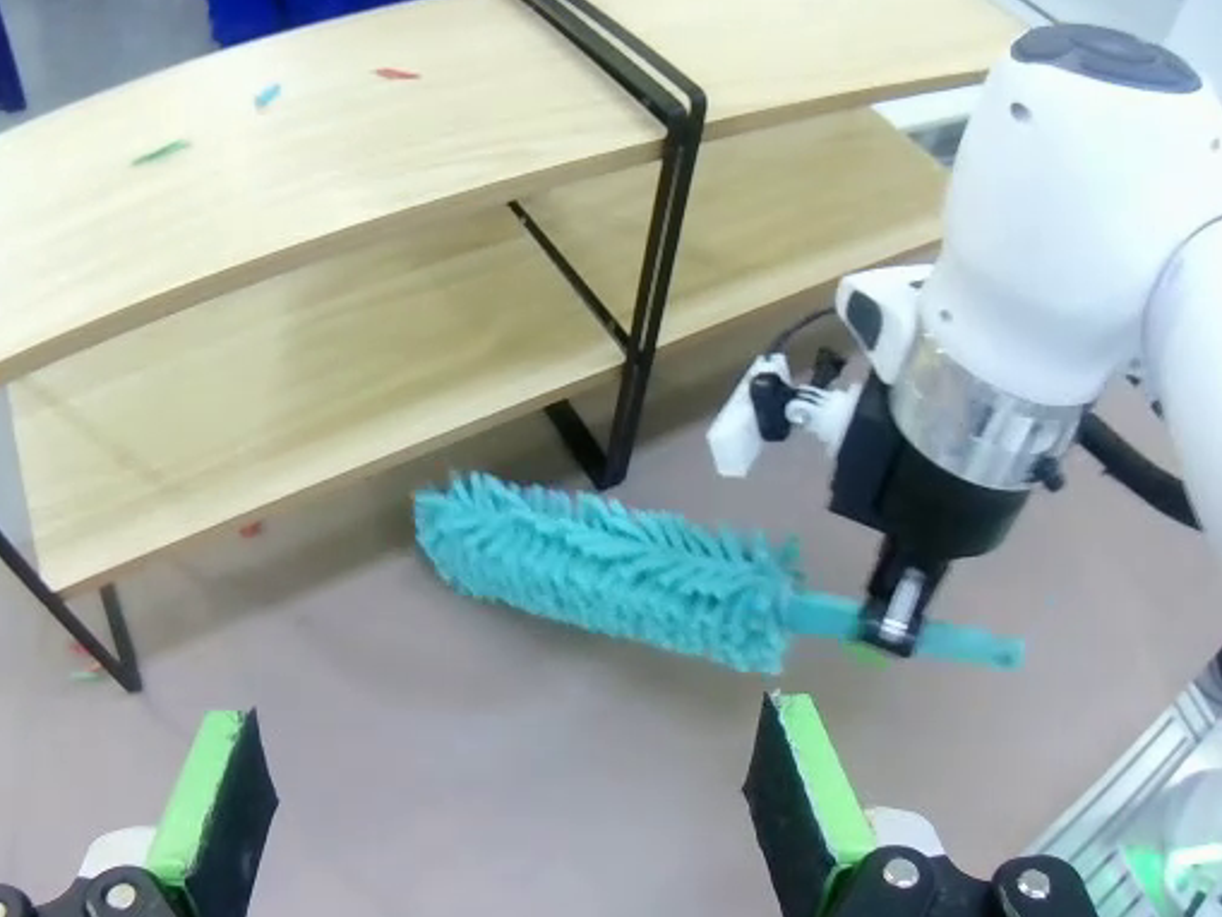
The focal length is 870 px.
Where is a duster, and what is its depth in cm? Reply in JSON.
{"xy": [601, 574], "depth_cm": 53.4}
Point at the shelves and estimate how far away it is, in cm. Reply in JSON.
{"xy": [327, 171], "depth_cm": 40.2}
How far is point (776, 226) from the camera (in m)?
0.644
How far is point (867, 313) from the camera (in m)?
0.365
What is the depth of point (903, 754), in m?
0.590
